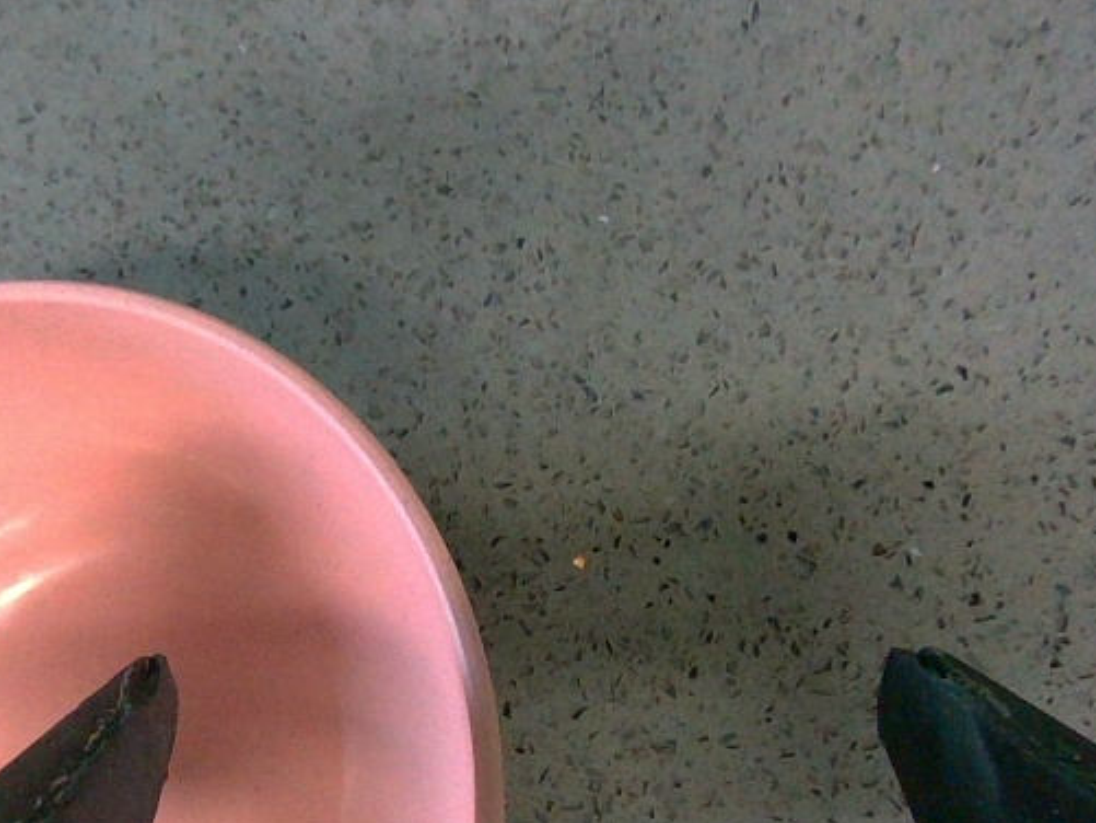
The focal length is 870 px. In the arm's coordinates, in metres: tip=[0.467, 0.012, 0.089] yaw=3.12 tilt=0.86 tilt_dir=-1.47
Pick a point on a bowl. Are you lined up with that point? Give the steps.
Bowl: pixel (7, 489)
Where the gripper would land, going straight down: (498, 674)
Gap right in the picture ≈ -0.087 m
Gap up in the picture ≈ 0.034 m
Picture right, in the arm's axes = (cos(yaw), sin(yaw)) = (cos(3.12), sin(3.12)) = (-1.000, 0.022)
Picture up, in the arm's axes = (-sin(yaw), cos(yaw)) = (-0.022, -1.000)
Move = gap right * picture right + gap up * picture up = -0.087 * (-1.000, 0.022) + 0.034 * (-0.022, -1.000) = (0.086, -0.036) m
Target = tip + move = (0.467, 0.012) + (0.086, -0.036) = (0.553, -0.024) m
Length of the move = sqrt(0.086^2 + (-0.036)^2) = 0.093 m
Lined up (within 0.02 m)? 0.093 >= 0.02, so no
